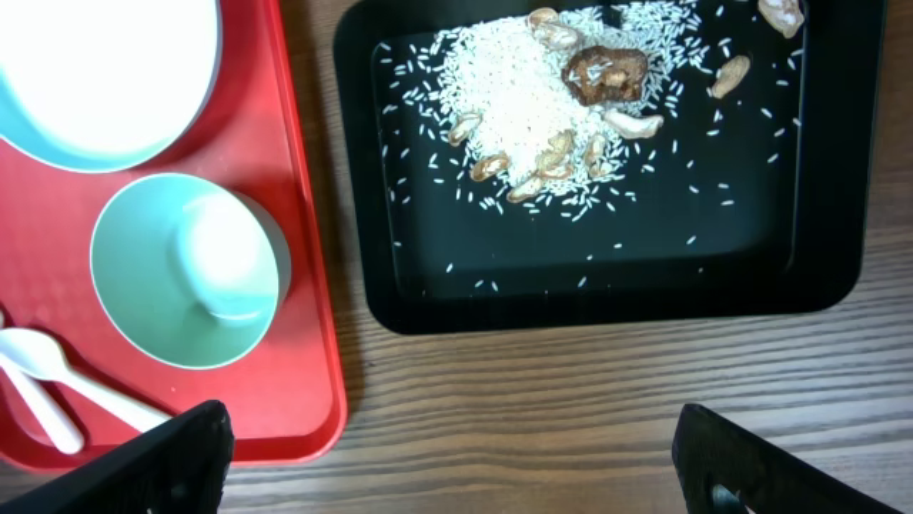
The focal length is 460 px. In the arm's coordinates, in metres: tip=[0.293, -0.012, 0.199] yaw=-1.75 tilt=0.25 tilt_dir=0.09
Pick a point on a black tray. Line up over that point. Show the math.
Black tray: pixel (775, 261)
Going straight down, the gripper lands at: (475, 250)
Gap right in the picture ≈ 0.182 m
Gap up in the picture ≈ -0.003 m
Picture right, in the arm's axes = (cos(yaw), sin(yaw)) = (cos(-1.75), sin(-1.75)) = (-0.178, -0.984)
Picture up, in the arm's axes = (-sin(yaw), cos(yaw)) = (0.984, -0.178)
Move = gap right × picture right + gap up × picture up = 0.182 × (-0.178, -0.984) + (-0.003) × (0.984, -0.178) = (-0.035, -0.179) m
Target = tip + move = (0.293, -0.012) + (-0.035, -0.179) = (0.258, -0.191) m
Length of the move = √((-0.035)² + (-0.179)²) = 0.182 m
Lined up to begin with (within 0.02 m)? 0.182 ≥ 0.02, so no
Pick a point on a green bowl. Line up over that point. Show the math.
Green bowl: pixel (191, 261)
Going straight down, the gripper lands at: (475, 250)
Gap right in the picture ≈ -0.197 m
Gap up in the picture ≈ -0.012 m
Picture right, in the arm's axes = (cos(yaw), sin(yaw)) = (cos(-1.75), sin(-1.75)) = (-0.178, -0.984)
Picture up, in the arm's axes = (-sin(yaw), cos(yaw)) = (0.984, -0.178)
Move = gap right × picture right + gap up × picture up = -0.197 × (-0.178, -0.984) + (-0.012) × (0.984, -0.178) = (0.023, 0.196) m
Target = tip + move = (0.293, -0.012) + (0.023, 0.196) = (0.316, 0.184) m
Length of the move = √(0.023² + 0.196²) = 0.197 m
Lined up to begin with (within 0.02 m)? 0.197 ≥ 0.02, so no
